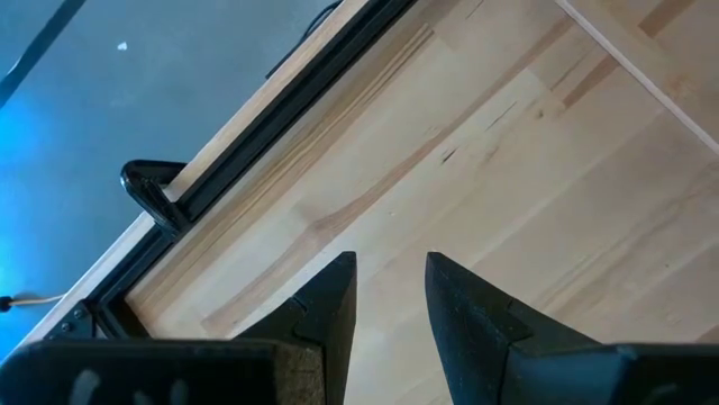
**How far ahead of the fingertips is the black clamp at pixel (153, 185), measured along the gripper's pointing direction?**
About 8.0 inches, forward only.

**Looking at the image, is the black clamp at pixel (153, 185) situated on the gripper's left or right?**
Left, as far as I can tell.

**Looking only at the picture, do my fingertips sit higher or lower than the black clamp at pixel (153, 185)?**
The fingertips are lower in the picture.

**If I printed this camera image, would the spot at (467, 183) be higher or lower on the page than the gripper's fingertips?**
In the camera image, the spot at (467, 183) appears higher than the gripper's fingertips.

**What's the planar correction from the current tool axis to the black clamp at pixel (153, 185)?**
It's 7.5 inches to the left and 1.4 inches down.

